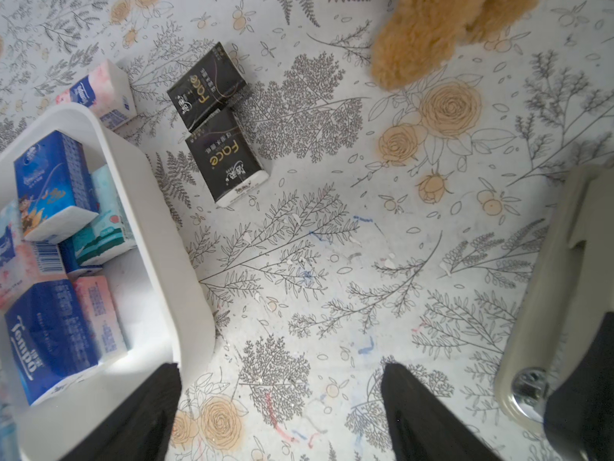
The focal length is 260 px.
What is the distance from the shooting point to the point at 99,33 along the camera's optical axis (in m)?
0.272

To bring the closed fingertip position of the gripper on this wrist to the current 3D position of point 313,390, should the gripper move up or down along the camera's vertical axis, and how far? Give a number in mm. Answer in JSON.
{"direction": "down", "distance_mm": 62}

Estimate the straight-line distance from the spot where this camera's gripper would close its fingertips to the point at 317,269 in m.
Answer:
0.112

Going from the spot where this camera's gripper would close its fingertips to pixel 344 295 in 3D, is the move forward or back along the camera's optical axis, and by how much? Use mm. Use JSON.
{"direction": "forward", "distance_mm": 103}

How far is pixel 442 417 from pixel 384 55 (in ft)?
0.634

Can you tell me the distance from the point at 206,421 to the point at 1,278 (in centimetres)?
20.0

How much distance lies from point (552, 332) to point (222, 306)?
0.221 meters

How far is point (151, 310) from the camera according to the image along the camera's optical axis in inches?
8.77

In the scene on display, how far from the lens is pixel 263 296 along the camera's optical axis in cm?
20.9

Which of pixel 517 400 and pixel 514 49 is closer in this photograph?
pixel 517 400

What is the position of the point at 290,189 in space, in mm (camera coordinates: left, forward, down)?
(15, 214, -31)

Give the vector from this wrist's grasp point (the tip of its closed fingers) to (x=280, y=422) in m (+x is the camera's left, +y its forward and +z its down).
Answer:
(0.012, 0.103, 0.087)

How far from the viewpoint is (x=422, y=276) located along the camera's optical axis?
0.624 feet

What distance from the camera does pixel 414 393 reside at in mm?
80

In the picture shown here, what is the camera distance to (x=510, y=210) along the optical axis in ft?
0.607

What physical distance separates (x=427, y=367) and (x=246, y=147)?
0.197 m

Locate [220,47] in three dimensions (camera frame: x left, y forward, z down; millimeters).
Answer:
(75, 213, -145)

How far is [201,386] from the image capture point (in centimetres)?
21.2

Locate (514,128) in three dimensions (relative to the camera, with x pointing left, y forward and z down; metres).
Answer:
(-0.138, 0.189, -0.064)

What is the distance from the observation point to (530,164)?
0.185 meters

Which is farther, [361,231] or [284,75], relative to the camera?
[284,75]

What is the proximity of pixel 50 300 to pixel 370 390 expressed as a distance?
0.821 ft

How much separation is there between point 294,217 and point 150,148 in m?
0.165

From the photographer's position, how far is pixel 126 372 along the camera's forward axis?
22.5 cm
